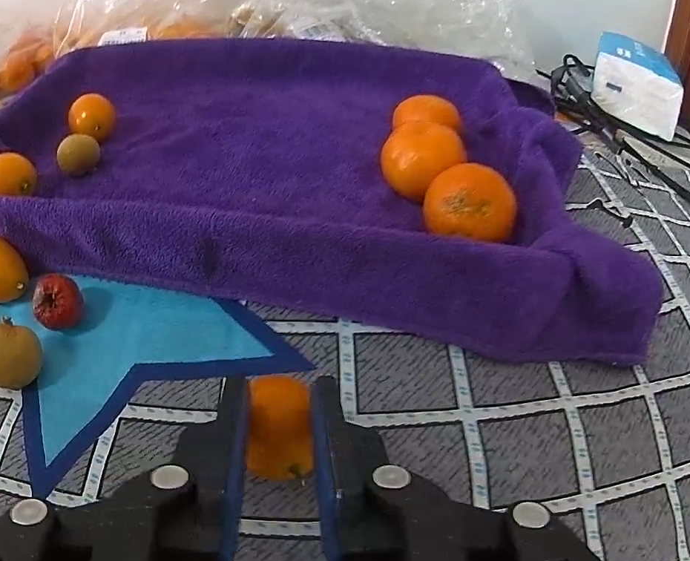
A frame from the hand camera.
How far is the red fruit near <58, 301> from me, looking through this camera, in mm? Roughly is fine. Answer: 155
Tell me how far into the scene the yellow-green fruit near <10, 355> sits, measured from the camera. I need it in mm. Roughly is fine. Answer: 134
Roughly how far is the red fruit near <58, 301> from the yellow-green fruit near <10, 355> in the actual scene, in mm? Roughly is fine. Answer: 30
I'd like to know the distance between the small orange fruit near <279, 425> and the white box near <635, 87>. I need it in mm. Roughly is fine. Answer: 403
Less than 200 millimetres from the camera: is that where the small orange fruit near <279, 425> is? Answer: yes
what is distance of the white box near <635, 87> to the camera
I need it in mm. Roughly is fine. Answer: 319
Which of the spot at <262, 369> and the spot at <441, 113> is the camera farther from? Answer: spot at <441, 113>
Looking at this photo, what's the depth of the spot at <395, 304>, in mm? Roughly is fine. Answer: 171
